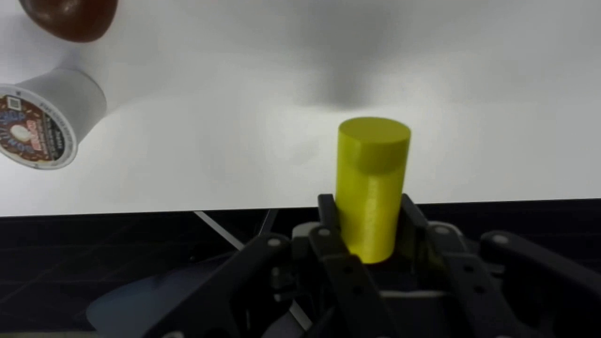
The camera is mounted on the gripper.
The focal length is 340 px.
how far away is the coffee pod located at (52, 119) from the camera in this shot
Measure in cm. 17.3 cm
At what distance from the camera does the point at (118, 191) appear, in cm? 26.2 cm
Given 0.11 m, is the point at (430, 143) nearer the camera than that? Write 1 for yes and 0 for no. 0
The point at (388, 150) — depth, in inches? 4.9 in
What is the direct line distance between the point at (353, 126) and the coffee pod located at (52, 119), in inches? 5.9 in
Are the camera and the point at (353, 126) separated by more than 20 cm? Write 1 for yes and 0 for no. 0
